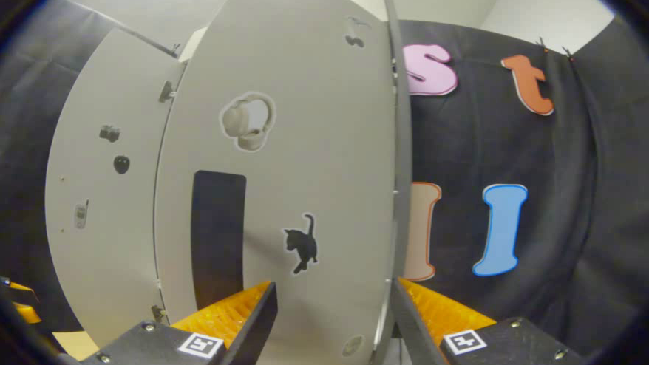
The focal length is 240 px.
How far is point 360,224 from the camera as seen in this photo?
25.6 cm

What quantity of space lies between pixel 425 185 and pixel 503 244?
1.084 ft

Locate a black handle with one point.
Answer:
(217, 239)

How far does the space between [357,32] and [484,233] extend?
649 millimetres

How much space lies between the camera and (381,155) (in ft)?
0.921

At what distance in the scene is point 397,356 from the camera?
325 mm

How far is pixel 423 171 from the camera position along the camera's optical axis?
610 mm

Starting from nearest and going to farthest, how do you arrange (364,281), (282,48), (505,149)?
(282,48)
(364,281)
(505,149)

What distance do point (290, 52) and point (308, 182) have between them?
0.494 feet

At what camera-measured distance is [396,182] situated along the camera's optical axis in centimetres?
29.4

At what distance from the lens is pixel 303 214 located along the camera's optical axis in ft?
0.688

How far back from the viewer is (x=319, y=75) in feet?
0.740

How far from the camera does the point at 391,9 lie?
0.325m

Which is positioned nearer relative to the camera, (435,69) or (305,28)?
(305,28)

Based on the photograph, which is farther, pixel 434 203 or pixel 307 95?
pixel 434 203

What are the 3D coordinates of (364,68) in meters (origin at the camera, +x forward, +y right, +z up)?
(0.270, 0.051, 0.168)

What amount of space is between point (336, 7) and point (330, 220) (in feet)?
1.067

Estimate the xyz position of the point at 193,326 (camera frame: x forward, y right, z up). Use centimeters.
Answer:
(8.2, -6.5, -7.9)
